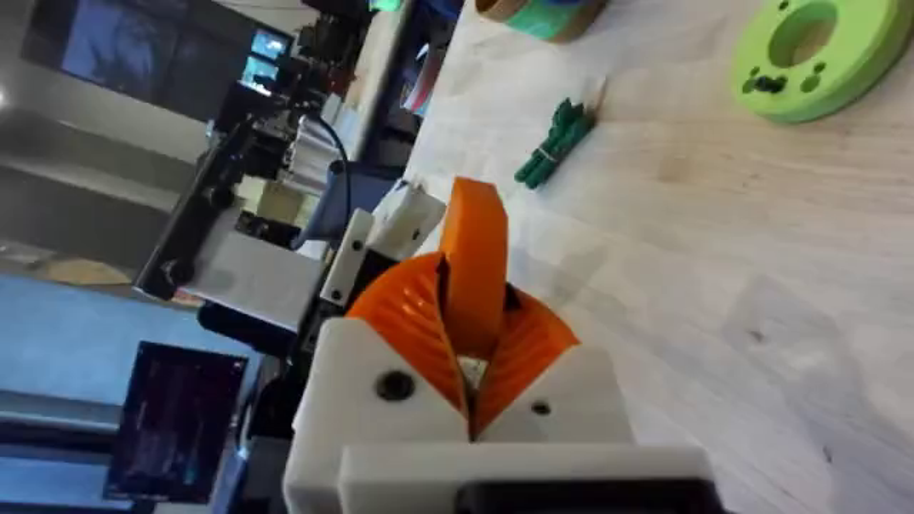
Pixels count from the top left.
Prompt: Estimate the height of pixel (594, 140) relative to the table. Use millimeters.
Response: Around 0mm

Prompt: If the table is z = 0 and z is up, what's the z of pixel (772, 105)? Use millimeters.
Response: Around 18mm

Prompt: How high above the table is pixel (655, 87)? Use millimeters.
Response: Around 0mm

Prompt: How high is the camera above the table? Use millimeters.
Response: Around 258mm

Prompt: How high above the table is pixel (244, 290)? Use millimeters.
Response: Around 242mm

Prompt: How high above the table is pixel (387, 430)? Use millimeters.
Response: Around 222mm

